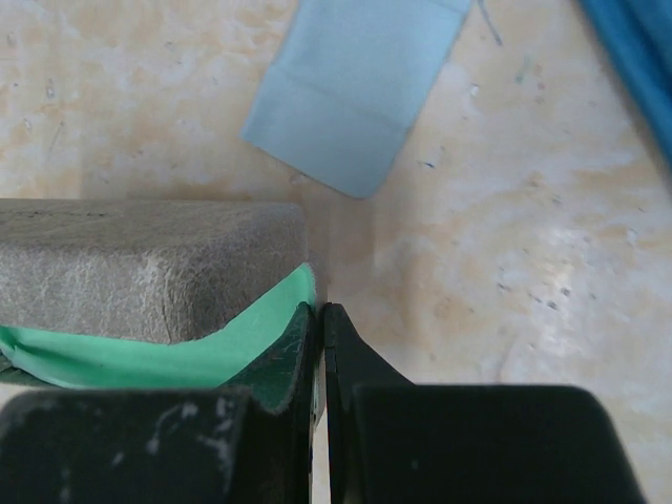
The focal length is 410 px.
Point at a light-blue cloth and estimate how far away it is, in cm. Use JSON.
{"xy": [349, 81], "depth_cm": 18.0}
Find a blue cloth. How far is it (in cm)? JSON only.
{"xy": [633, 28], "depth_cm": 14.3}
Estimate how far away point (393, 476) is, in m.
0.030
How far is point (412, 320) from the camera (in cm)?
18.4
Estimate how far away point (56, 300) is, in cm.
8.0
